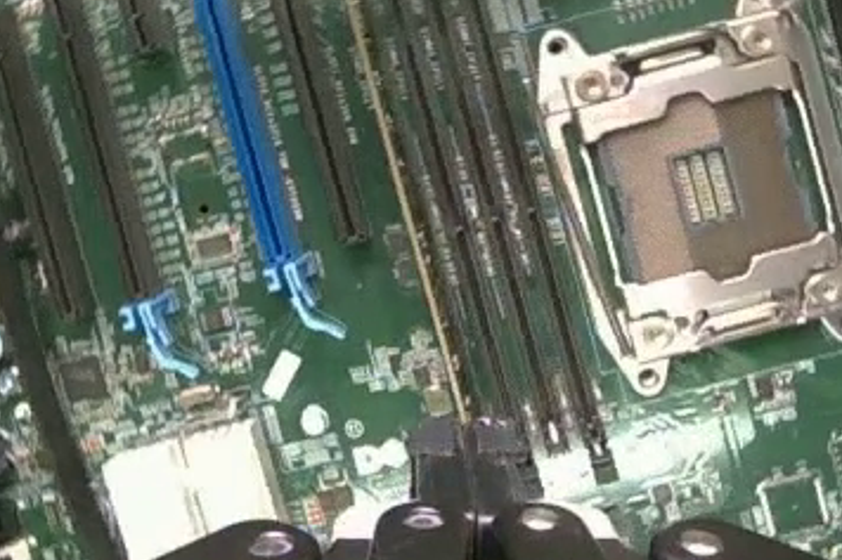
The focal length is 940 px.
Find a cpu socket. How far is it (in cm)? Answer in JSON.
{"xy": [696, 157], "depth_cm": 25.3}
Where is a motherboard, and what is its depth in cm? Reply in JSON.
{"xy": [407, 76], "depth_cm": 25.5}
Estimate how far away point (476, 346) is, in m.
0.257
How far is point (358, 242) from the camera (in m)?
0.257
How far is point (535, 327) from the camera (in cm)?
25.6
